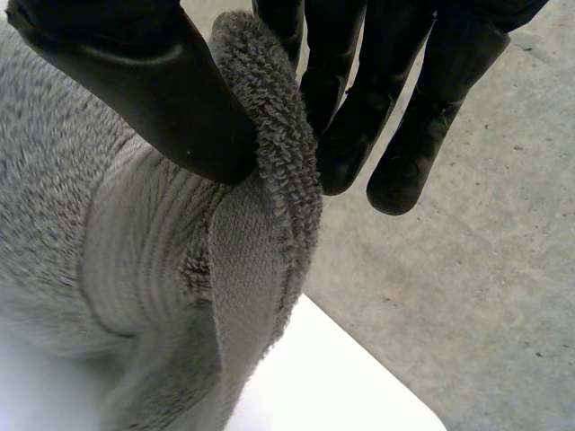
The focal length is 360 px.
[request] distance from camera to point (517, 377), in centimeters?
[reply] Approximately 58.9 cm
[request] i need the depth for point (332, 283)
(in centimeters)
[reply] Approximately 70.3 cm
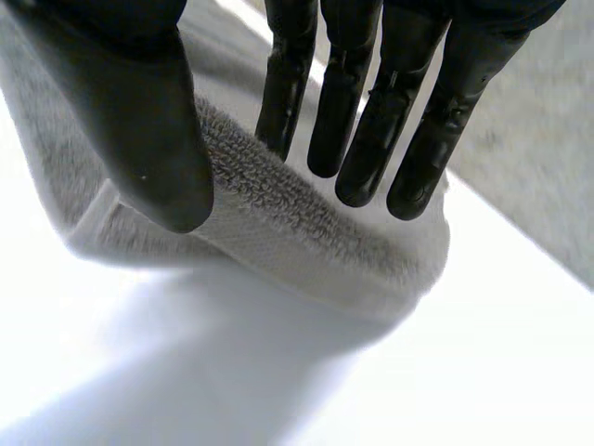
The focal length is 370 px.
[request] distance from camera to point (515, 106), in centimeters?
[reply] Approximately 52.1 cm
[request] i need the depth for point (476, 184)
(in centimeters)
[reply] Approximately 57.2 cm
